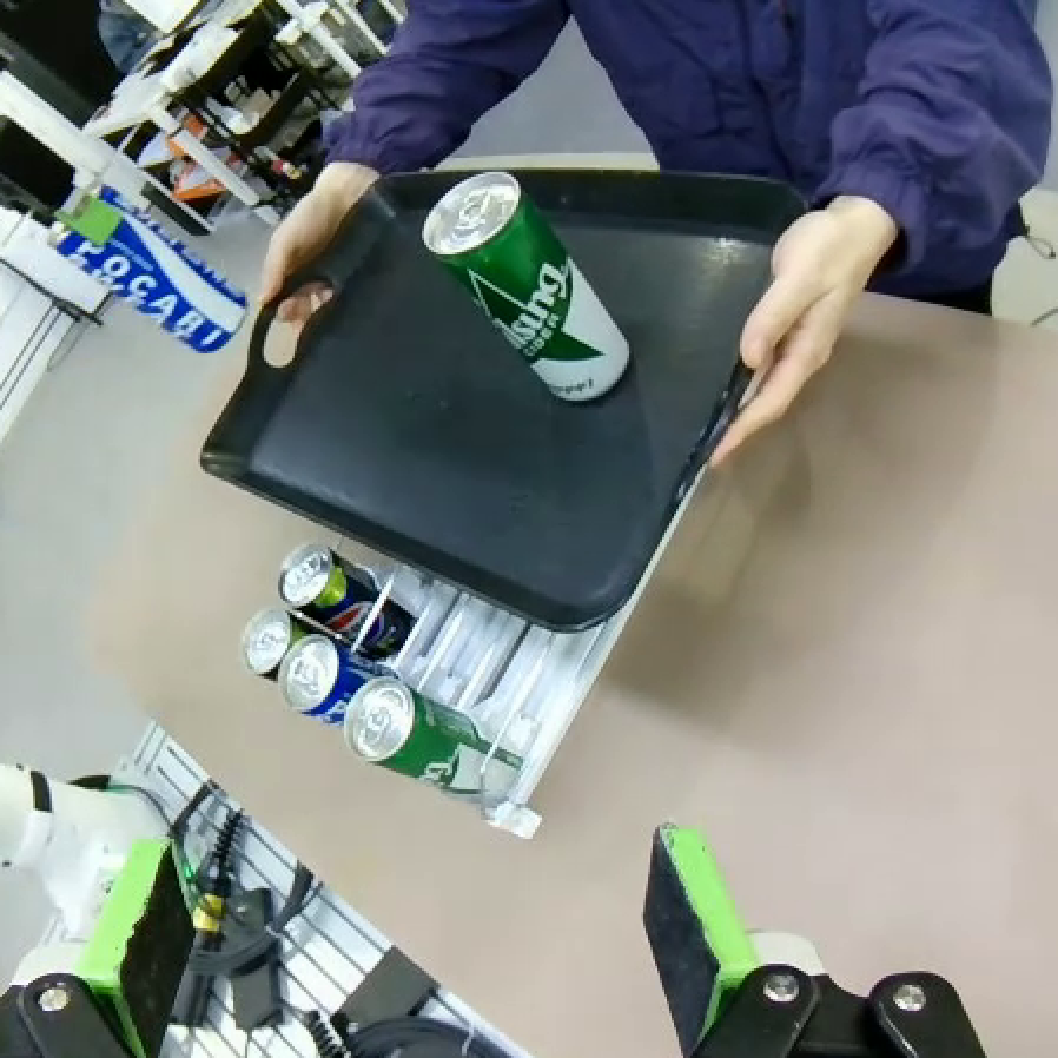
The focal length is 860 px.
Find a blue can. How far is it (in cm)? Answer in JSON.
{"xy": [321, 677], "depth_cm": 54.0}
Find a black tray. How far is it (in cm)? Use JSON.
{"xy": [411, 432], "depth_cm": 57.0}
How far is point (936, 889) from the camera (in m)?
0.41
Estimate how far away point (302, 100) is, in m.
2.77
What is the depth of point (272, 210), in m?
2.97
